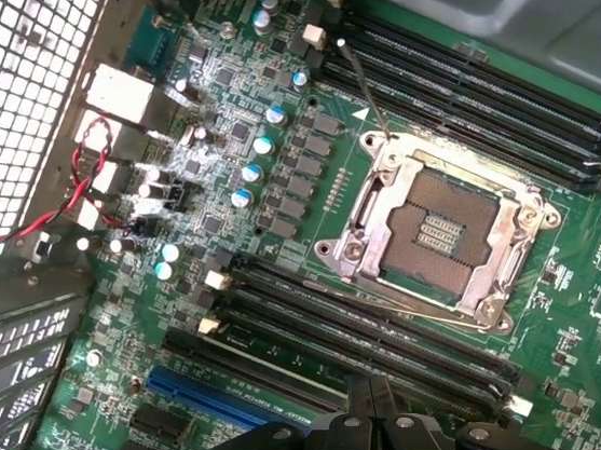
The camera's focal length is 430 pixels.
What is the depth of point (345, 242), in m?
0.201
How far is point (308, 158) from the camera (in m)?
0.200
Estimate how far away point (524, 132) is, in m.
0.198
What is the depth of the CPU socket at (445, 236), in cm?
20.4
